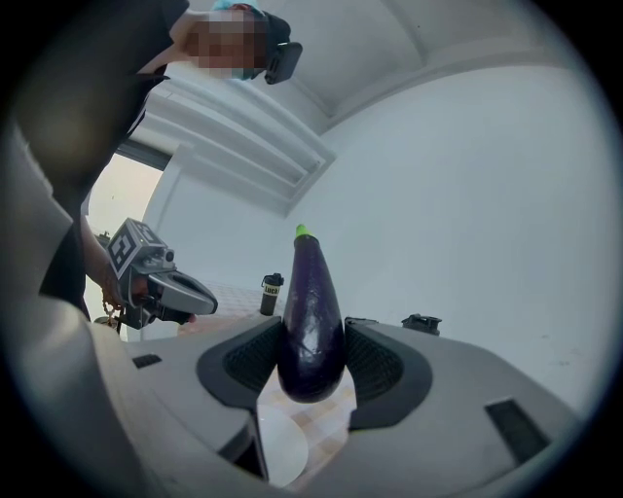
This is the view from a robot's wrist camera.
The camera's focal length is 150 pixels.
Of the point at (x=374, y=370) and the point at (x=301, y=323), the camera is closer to the point at (x=374, y=370).
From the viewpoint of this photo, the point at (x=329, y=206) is 0.929 m away.
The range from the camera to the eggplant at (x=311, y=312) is 0.102 m.
